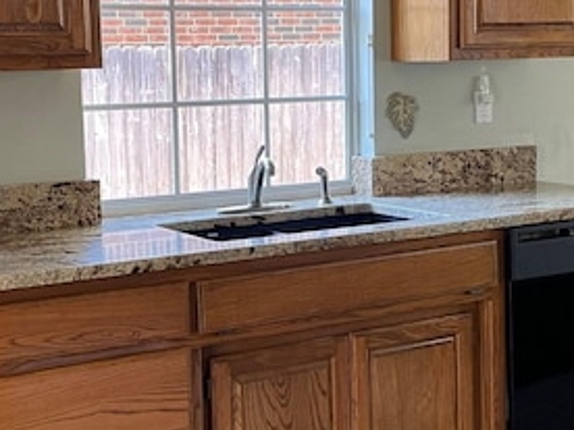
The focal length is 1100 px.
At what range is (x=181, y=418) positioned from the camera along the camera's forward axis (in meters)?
2.63

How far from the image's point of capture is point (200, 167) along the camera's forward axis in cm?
343

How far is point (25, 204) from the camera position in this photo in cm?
300

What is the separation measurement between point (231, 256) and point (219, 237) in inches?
20.4

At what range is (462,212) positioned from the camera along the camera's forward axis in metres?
3.17

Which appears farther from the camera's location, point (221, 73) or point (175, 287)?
point (221, 73)

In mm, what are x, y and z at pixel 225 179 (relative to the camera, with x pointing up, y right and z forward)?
(113, -195, 3476)

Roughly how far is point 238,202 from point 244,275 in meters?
0.82

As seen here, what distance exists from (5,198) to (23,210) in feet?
0.21

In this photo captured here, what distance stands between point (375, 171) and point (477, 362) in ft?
2.51

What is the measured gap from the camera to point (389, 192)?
361 centimetres

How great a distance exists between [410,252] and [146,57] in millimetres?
1017

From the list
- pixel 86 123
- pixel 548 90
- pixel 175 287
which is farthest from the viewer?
pixel 548 90

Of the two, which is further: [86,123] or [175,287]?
[86,123]

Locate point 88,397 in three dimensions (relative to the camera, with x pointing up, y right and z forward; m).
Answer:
(-0.41, -0.45, 2.50)

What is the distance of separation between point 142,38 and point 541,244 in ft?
4.35

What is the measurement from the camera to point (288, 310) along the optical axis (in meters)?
2.77

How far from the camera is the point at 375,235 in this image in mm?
2866

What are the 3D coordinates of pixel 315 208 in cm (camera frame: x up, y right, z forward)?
(2, 8, 333)

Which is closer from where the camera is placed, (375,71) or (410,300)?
(410,300)

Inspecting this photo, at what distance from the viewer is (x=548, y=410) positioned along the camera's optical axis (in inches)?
127

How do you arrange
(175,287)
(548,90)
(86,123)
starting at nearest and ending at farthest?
(175,287)
(86,123)
(548,90)

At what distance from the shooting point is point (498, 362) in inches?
123
